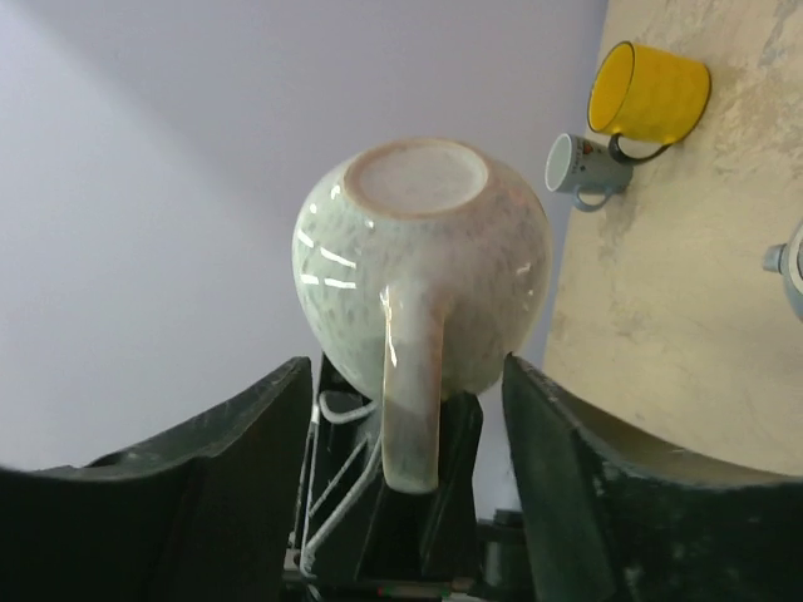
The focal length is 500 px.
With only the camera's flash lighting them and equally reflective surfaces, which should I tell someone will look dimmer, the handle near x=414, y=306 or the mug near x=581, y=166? the mug
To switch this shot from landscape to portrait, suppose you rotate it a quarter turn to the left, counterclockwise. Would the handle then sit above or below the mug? below
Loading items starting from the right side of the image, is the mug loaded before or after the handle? before
